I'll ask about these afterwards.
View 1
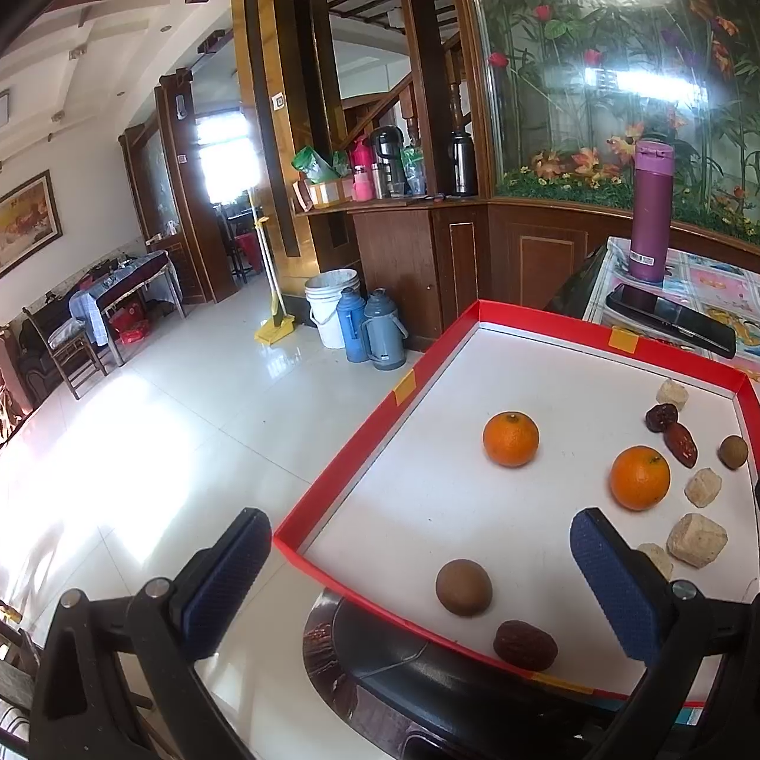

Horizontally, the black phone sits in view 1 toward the right.
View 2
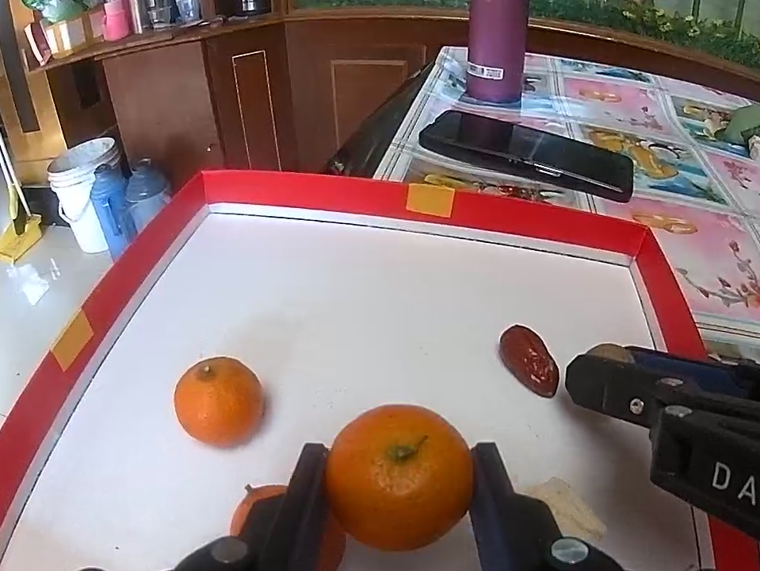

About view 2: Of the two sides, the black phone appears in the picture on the right.
